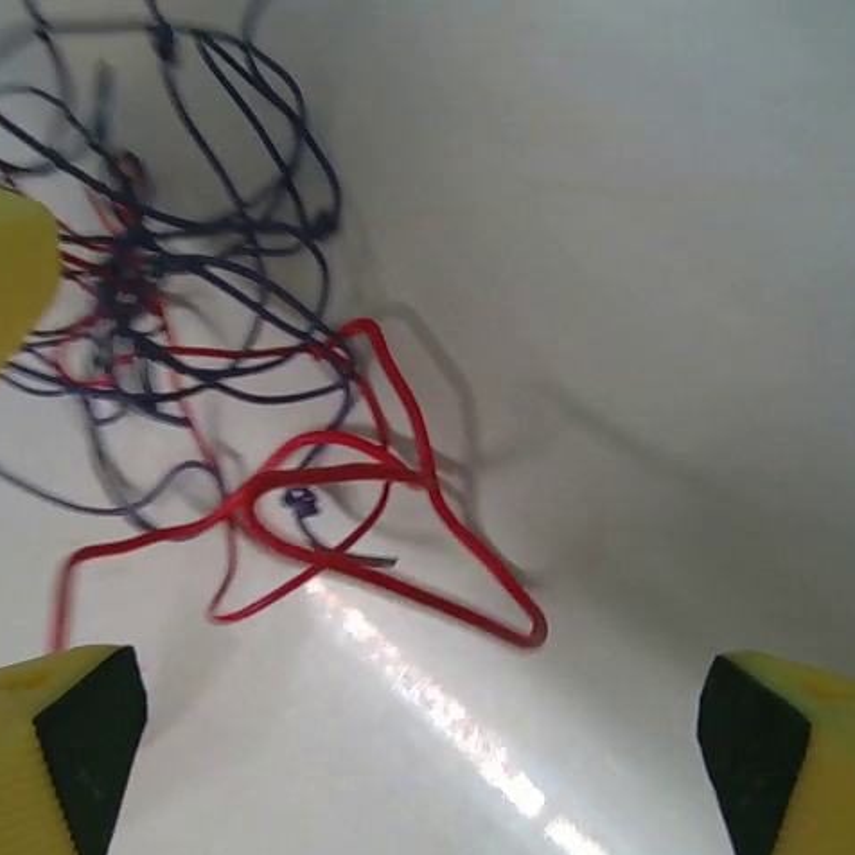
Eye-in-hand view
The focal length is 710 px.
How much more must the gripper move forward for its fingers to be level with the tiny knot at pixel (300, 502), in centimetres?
7.1
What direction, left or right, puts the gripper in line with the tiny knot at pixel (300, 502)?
left
